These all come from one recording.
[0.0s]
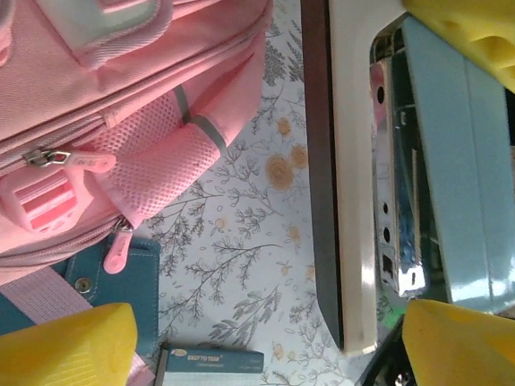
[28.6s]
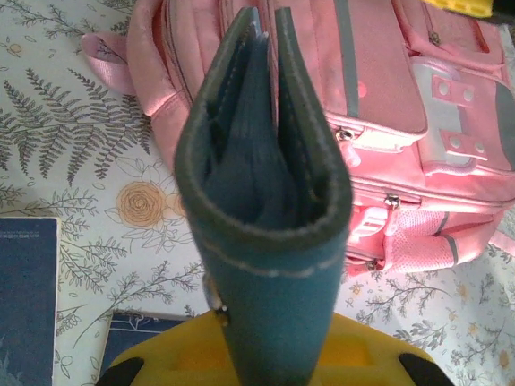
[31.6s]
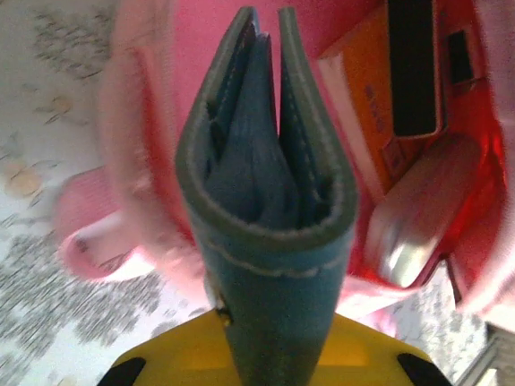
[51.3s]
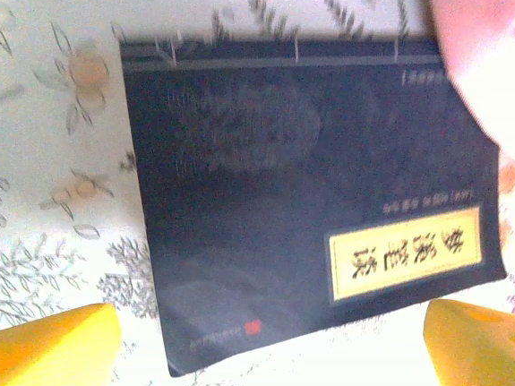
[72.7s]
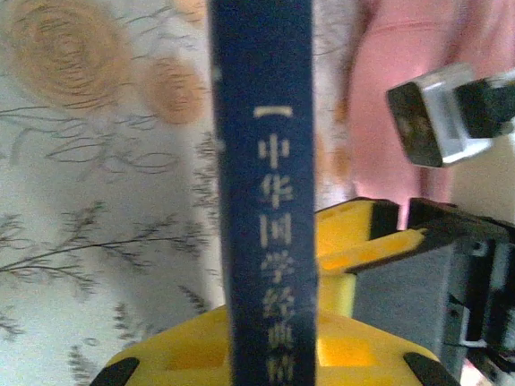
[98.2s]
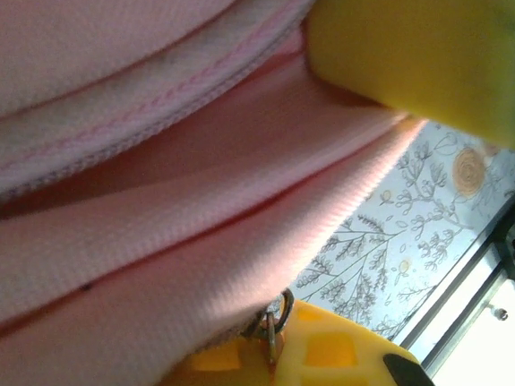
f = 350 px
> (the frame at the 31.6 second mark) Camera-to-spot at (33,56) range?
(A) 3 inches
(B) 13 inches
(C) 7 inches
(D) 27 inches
C
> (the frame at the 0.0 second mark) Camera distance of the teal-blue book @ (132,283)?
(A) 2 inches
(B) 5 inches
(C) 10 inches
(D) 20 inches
C
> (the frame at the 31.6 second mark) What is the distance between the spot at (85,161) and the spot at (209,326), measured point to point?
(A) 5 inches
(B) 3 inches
A
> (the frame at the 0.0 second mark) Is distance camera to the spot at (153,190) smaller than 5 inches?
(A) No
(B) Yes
A
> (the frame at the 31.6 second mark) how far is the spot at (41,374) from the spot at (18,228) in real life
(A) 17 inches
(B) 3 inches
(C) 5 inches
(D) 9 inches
B
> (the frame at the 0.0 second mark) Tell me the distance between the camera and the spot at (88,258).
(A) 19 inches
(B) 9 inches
B
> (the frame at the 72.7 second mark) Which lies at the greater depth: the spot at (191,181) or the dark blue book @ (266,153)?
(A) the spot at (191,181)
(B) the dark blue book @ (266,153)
A
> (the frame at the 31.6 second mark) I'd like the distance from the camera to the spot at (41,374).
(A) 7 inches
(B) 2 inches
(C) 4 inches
A
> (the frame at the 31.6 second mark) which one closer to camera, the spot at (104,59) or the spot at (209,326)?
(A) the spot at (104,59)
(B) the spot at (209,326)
B
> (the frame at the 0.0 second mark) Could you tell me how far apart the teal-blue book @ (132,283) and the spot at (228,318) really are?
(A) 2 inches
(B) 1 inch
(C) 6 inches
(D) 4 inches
D
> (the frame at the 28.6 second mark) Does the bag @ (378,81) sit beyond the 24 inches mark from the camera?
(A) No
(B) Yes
A
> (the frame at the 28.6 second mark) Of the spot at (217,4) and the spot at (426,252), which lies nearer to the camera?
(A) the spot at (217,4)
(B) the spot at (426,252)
A
